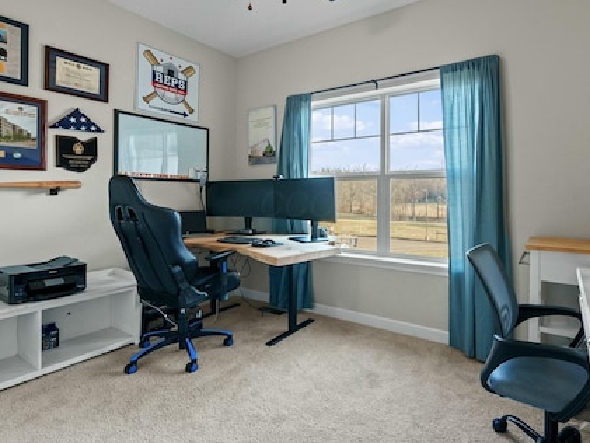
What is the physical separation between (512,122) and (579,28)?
26.7 inches

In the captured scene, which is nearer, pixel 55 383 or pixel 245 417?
pixel 245 417

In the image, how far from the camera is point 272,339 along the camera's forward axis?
2.78m

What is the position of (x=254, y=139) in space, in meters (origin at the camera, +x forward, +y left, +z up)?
(3.80, 0.40, 0.91)

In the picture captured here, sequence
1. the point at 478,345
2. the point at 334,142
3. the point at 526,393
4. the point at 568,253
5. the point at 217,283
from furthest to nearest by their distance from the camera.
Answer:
the point at 334,142, the point at 217,283, the point at 478,345, the point at 568,253, the point at 526,393

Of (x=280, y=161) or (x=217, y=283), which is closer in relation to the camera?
(x=217, y=283)

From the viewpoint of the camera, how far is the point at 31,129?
2.72m

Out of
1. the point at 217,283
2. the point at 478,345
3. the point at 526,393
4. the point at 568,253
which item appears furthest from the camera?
the point at 217,283

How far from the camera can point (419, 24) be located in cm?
252

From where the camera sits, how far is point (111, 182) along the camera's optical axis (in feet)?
7.83

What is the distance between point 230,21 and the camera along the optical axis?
315cm

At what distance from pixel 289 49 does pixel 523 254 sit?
287 centimetres

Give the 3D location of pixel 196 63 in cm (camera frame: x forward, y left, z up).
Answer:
(363, 96, 163)

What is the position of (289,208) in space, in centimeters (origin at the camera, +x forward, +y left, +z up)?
(315, 2, 13)

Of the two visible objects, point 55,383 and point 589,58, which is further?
point 55,383

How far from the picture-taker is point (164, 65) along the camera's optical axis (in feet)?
11.1

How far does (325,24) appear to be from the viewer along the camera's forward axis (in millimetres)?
3038

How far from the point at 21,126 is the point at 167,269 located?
149cm

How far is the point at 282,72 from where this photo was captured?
138 inches

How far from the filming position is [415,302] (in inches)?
106

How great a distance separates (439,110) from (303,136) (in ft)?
4.21

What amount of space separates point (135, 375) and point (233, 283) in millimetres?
781

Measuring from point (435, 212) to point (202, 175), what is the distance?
94.3 inches
